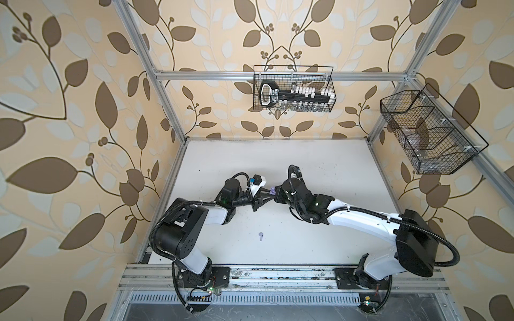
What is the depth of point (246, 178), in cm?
76.8
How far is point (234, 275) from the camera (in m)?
0.764
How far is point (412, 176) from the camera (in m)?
0.927
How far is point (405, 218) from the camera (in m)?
0.458
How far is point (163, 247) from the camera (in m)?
0.468
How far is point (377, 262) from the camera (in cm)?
57.8
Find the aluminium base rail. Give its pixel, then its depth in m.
(415, 278), 0.764 m
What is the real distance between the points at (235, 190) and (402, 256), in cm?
51.5
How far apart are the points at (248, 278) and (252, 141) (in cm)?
73.3
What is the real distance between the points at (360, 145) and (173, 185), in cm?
111.0
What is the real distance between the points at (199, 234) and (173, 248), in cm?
7.1
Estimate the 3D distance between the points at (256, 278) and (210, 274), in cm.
18.6
